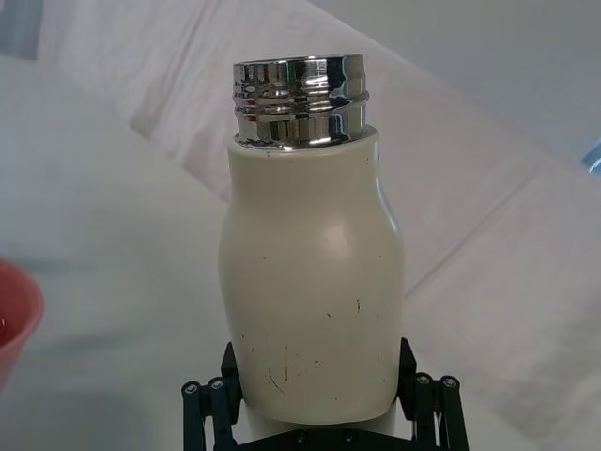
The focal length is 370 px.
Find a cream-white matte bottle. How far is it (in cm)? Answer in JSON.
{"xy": [312, 249], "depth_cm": 11.1}
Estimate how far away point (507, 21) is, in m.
0.568
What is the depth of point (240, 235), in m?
0.120
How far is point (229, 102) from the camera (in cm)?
60.1
